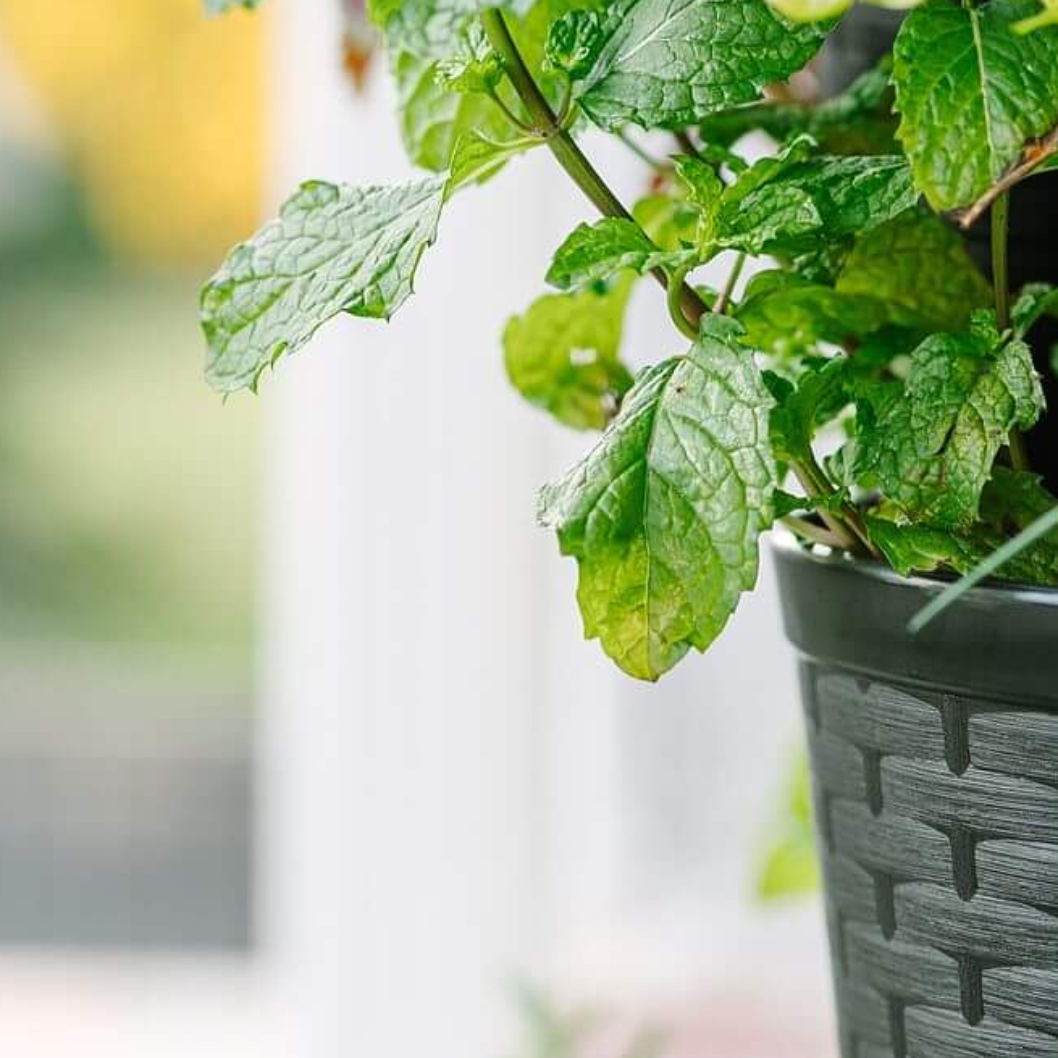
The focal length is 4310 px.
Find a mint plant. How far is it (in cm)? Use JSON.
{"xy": [677, 79], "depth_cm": 56.2}
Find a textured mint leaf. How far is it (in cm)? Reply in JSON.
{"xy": [669, 506], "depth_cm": 54.9}
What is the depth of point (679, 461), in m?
0.550
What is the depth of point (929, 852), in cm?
56.9
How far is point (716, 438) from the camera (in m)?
0.550
